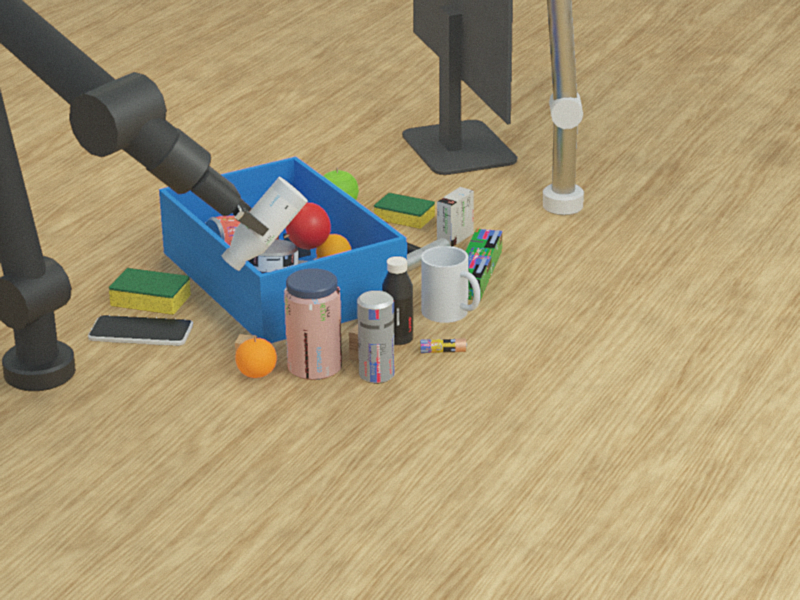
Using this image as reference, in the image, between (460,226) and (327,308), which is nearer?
(327,308)

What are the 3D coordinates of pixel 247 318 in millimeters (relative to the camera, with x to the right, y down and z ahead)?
(-240, 29, 2963)

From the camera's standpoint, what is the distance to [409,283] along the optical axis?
2.894 meters

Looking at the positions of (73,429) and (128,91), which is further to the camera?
(73,429)

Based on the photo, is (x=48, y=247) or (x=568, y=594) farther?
(x=48, y=247)

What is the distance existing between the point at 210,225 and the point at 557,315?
59.3 centimetres

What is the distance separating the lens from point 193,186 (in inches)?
93.49

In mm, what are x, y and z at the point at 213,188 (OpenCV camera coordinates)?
(-235, -141, 2375)

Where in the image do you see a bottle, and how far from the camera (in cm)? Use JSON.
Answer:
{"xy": [401, 299], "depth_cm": 289.1}

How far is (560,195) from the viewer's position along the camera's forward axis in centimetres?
332.8

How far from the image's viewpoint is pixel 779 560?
7.934ft

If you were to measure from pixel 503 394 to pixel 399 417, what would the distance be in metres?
0.166

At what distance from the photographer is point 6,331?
2983mm

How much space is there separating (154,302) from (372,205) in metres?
0.528

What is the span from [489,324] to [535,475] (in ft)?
1.435

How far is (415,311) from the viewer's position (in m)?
3.026

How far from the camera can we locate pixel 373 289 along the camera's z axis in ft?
9.839

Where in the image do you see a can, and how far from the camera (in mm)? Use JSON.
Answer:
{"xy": [276, 257], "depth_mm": 3017}

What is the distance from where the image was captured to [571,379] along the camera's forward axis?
111.40 inches
